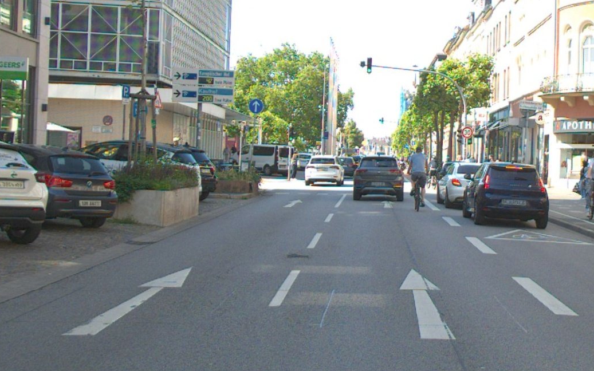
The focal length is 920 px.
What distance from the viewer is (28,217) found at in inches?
574

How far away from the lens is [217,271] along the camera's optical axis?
12.7 m

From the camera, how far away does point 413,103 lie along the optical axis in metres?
79.2

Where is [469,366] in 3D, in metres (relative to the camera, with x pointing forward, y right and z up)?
(6.83, 1.28, -1.28)

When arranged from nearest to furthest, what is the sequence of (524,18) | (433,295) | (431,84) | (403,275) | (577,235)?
(433,295) → (403,275) → (577,235) → (431,84) → (524,18)

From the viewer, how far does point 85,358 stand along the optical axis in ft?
23.8

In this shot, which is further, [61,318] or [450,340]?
[61,318]

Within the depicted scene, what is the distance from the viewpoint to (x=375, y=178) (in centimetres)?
3138

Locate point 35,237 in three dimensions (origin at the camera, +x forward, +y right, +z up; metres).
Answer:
(15.30, -4.11, -0.78)

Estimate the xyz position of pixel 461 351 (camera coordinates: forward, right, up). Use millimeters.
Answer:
(7428, 1329, -1279)

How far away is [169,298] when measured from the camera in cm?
1022

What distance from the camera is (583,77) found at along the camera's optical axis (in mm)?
48875

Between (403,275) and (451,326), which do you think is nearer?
(451,326)

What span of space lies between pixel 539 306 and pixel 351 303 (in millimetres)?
2031

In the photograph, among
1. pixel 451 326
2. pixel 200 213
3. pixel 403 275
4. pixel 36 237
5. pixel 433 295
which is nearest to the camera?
pixel 451 326

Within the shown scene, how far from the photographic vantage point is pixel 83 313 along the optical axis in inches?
365

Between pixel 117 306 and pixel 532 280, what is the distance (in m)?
5.43

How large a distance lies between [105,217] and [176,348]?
10540 millimetres

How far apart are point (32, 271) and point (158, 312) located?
3973 mm

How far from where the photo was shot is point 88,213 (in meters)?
17.4

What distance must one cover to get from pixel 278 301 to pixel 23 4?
29.3 metres

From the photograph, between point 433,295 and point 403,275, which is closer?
point 433,295

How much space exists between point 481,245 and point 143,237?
20.8ft
